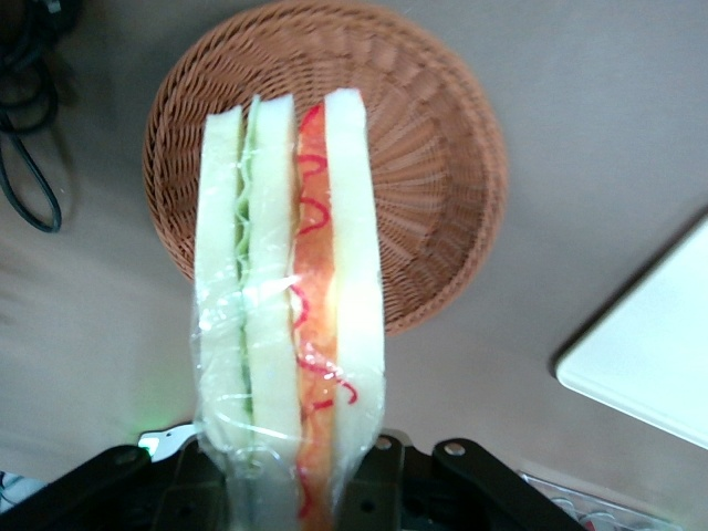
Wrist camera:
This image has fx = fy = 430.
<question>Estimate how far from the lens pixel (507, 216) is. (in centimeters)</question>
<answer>41.1 cm</answer>
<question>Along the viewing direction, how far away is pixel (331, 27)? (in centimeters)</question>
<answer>29.8 cm</answer>
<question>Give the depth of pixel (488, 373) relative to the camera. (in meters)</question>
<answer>0.518 m</answer>
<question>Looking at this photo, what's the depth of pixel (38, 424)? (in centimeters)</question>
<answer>58.1 cm</answer>
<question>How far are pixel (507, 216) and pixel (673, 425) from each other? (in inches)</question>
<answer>15.6 in</answer>
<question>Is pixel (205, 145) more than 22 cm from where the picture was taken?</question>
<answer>no</answer>
